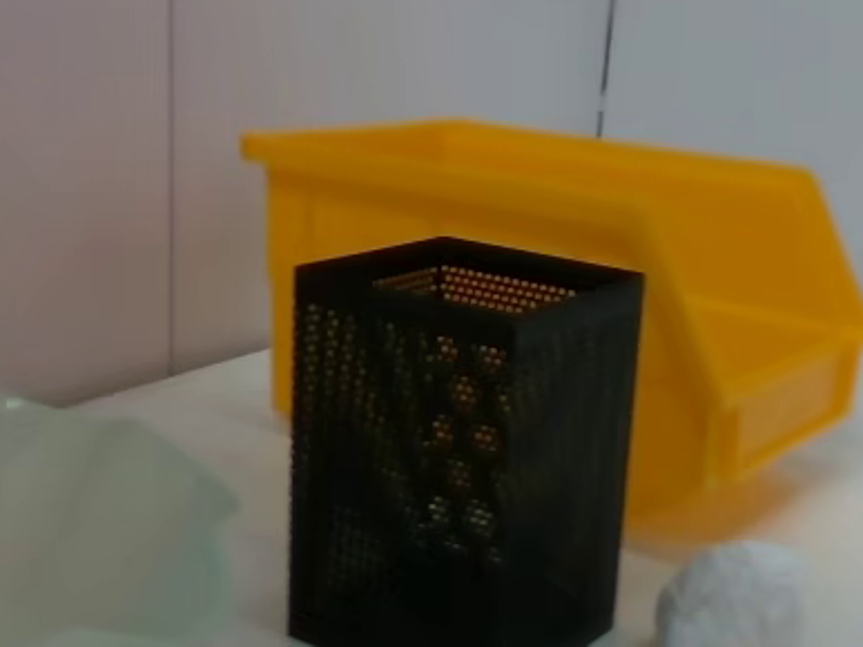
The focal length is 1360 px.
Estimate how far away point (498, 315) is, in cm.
32.3
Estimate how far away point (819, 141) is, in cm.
85.1
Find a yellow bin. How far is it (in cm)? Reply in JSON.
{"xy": [754, 311], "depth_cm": 55.1}
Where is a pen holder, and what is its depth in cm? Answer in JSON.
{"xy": [462, 373], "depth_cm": 33.3}
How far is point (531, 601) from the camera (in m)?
0.357
